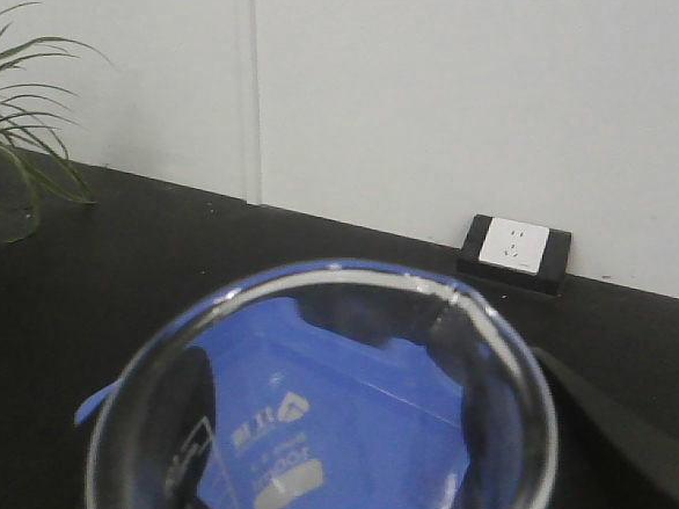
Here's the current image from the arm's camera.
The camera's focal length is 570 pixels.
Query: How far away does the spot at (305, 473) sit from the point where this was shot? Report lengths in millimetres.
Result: 109 millimetres
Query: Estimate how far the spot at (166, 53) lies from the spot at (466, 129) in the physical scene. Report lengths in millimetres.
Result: 607 millimetres
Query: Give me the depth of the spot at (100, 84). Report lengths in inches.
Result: 47.7 inches
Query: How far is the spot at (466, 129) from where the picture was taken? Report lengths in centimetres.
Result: 90.2 centimetres
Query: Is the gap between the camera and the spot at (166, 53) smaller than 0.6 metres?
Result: No
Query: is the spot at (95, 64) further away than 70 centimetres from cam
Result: Yes
